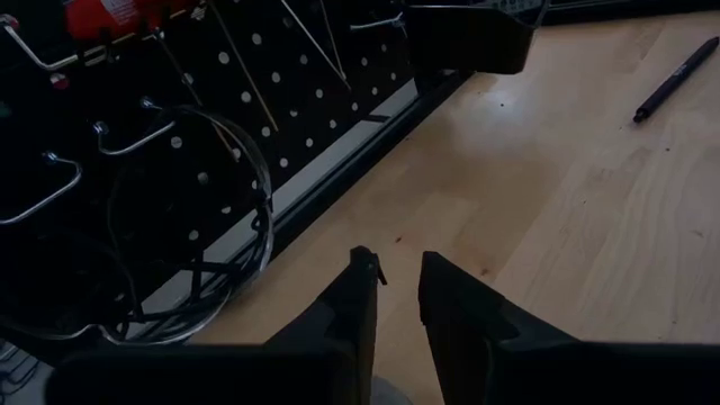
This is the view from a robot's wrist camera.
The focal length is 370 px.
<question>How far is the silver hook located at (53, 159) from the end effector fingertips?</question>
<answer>0.227 m.</answer>
